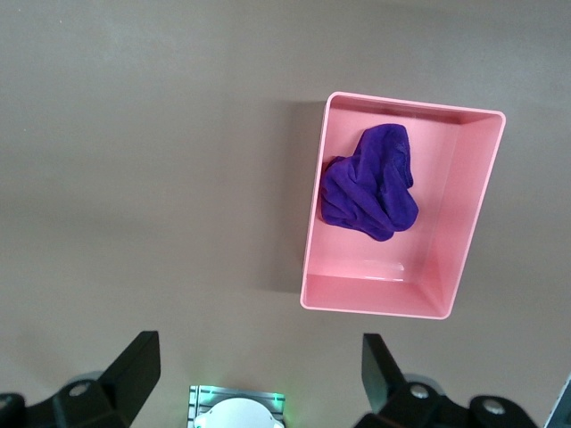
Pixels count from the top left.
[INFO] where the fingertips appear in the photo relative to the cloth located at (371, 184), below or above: below
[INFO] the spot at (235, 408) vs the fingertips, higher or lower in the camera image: lower
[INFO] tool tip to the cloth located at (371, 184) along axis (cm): 39.0
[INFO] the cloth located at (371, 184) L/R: right
